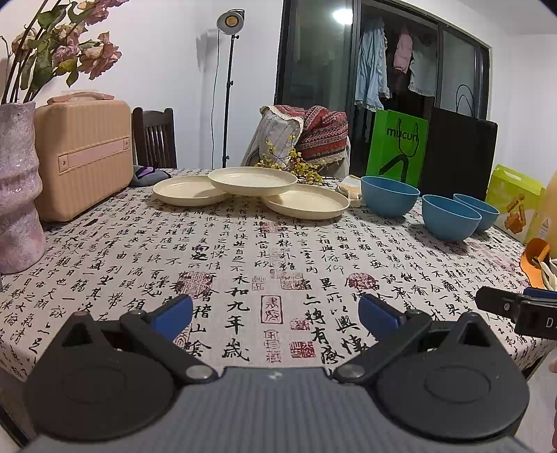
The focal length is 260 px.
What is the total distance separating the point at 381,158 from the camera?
2.546ft

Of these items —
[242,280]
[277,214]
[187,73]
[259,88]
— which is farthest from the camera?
[259,88]

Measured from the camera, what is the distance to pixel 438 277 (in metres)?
0.348

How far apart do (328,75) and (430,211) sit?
6.600 feet

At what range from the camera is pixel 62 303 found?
221 mm

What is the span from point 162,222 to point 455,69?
305.4 centimetres

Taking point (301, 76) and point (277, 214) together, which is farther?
point (301, 76)

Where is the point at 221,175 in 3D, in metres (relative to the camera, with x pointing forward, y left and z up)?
(0.601, 0.130, 0.134)

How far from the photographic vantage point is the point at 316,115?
48.13 inches

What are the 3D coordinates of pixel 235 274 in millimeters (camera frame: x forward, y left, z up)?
(323, 52, -54)

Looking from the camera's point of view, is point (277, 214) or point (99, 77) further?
point (99, 77)

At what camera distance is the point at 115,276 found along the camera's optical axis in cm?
28.5

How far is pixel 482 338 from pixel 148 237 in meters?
0.429

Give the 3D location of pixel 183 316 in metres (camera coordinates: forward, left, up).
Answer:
(0.118, 0.046, -0.042)

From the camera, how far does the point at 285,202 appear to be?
0.586 metres

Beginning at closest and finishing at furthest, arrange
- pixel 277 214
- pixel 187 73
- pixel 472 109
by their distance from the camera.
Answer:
pixel 277 214
pixel 187 73
pixel 472 109

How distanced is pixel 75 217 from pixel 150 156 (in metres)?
0.665

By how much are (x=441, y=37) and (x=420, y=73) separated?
73.8 centimetres

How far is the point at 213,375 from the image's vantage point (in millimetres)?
58

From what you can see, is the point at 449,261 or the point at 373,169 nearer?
the point at 449,261

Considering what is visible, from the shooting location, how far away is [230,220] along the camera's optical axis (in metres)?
0.477

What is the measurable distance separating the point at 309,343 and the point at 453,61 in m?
3.073

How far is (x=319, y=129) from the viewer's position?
1.268 m
